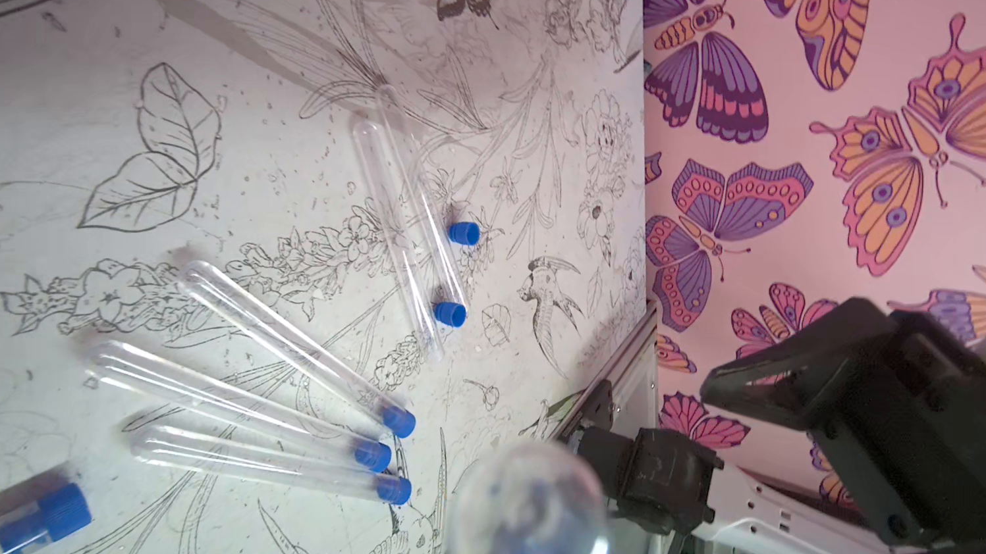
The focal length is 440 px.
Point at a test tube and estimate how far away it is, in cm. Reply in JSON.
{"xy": [120, 364], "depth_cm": 17.3}
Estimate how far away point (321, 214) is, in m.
0.236
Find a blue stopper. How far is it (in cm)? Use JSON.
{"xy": [449, 312], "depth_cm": 30.3}
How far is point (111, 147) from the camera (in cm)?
16.6
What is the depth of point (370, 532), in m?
0.284
